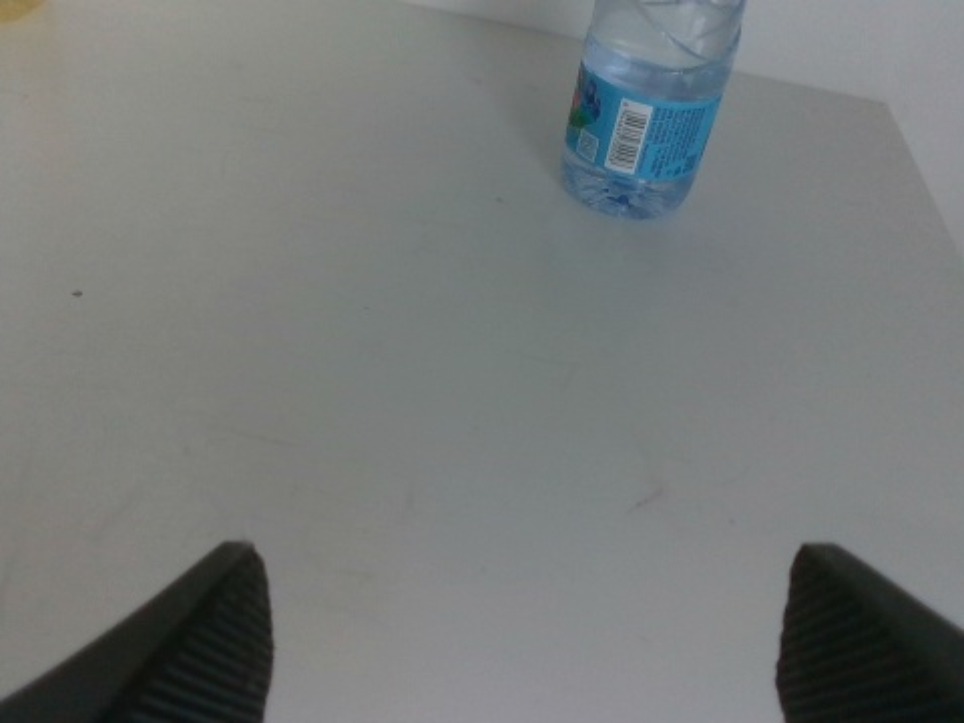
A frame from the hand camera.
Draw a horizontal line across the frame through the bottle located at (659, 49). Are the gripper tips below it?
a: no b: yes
b: yes
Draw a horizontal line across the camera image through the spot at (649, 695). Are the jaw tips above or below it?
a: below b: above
b: above
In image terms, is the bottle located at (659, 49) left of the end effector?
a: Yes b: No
b: No
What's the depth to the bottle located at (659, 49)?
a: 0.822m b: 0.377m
b: 0.377m
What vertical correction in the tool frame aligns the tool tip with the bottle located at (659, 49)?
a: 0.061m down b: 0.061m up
b: 0.061m up
